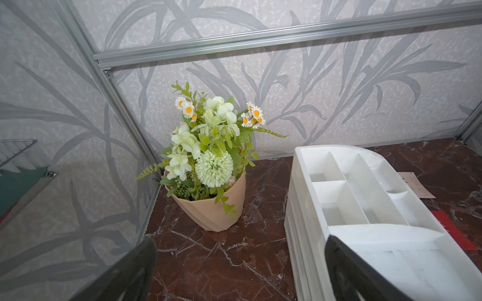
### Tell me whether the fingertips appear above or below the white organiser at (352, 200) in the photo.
Below.

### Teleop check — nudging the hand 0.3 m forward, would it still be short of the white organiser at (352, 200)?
Nope.

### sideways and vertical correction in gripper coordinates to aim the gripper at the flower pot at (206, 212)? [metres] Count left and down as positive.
0.073, 0.195

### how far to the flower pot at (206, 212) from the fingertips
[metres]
0.296

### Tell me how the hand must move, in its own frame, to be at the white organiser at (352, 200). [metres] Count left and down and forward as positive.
-0.172, 0.093, 0.135

